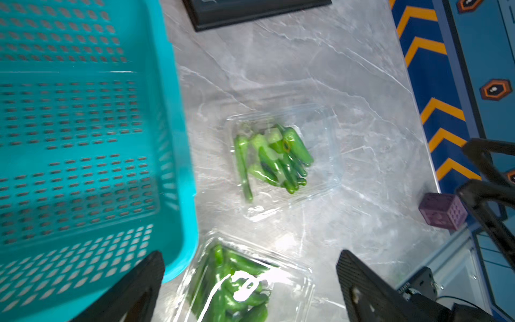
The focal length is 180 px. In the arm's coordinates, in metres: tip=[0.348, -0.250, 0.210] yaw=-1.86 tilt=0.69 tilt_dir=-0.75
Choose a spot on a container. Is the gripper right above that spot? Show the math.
Container: pixel (285, 281)
Spot straight below the gripper: (209, 211)
Error right in the image ≈ 0.131 m
Error up in the image ≈ -0.113 m
Image right, in the arm's axes = (cos(yaw), sin(yaw)) = (cos(-1.86), sin(-1.86)) = (-0.285, -0.958)
Image up, in the arm's axes = (-sin(yaw), cos(yaw)) = (0.958, -0.285)
Move = error right × image right + error up × image up = 0.131 × (-0.285, -0.958) + (-0.113) × (0.958, -0.285) = (-0.146, -0.093) m
Target = tip + move = (0.348, -0.250) + (-0.146, -0.093) = (0.202, -0.343) m
Length of the move = √((-0.146)² + (-0.093)²) = 0.173 m
Lined up (within 0.02 m)? 0.173 ≥ 0.02, so no
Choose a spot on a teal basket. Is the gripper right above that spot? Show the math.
Teal basket: pixel (97, 183)
Spot straight below the gripper: (209, 211)
Error right in the image ≈ -0.140 m
Error up in the image ≈ 0.039 m
Image right, in the arm's axes = (cos(yaw), sin(yaw)) = (cos(-1.86), sin(-1.86)) = (-0.285, -0.958)
Image up, in the arm's axes = (-sin(yaw), cos(yaw)) = (0.958, -0.285)
Move = error right × image right + error up × image up = -0.140 × (-0.285, -0.958) + 0.039 × (0.958, -0.285) = (0.077, 0.123) m
Target = tip + move = (0.348, -0.250) + (0.077, 0.123) = (0.425, -0.127) m
Length of the move = √(0.077² + 0.123²) = 0.145 m
Lined up (within 0.02 m)? 0.145 ≥ 0.02, so no
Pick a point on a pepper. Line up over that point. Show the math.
Pepper: pixel (240, 141)
Spot straight below the gripper: (209, 211)
Error right in the image ≈ 0.034 m
Error up in the image ≈ 0.095 m
Image right, in the arm's axes = (cos(yaw), sin(yaw)) = (cos(-1.86), sin(-1.86)) = (-0.285, -0.958)
Image up, in the arm's axes = (-sin(yaw), cos(yaw)) = (0.958, -0.285)
Move = error right × image right + error up × image up = 0.034 × (-0.285, -0.958) + 0.095 × (0.958, -0.285) = (0.081, -0.060) m
Target = tip + move = (0.348, -0.250) + (0.081, -0.060) = (0.429, -0.310) m
Length of the move = √(0.081² + (-0.060)²) = 0.101 m
Lined up before the move (within 0.02 m)? 0.101 ≥ 0.02, so no
